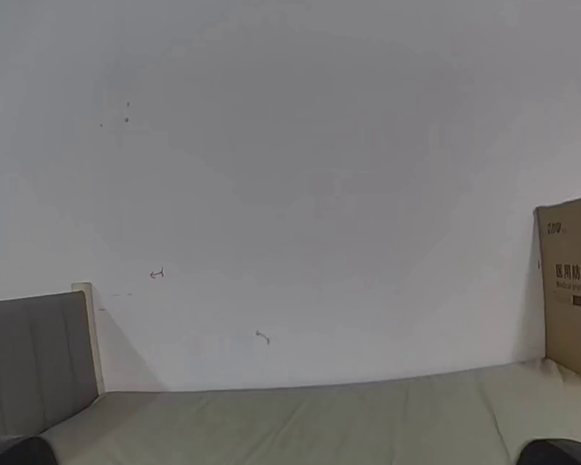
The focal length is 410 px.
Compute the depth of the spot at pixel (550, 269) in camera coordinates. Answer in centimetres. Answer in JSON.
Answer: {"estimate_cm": 114.1}
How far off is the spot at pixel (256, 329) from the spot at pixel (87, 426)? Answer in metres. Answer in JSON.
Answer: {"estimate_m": 0.587}
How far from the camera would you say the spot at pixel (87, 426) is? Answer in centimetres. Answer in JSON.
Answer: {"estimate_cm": 93.5}
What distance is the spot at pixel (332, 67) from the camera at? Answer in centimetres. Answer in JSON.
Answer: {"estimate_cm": 130.5}
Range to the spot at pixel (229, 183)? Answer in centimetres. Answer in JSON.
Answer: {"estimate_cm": 131.0}
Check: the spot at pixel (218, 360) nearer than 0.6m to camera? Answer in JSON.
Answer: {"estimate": false}
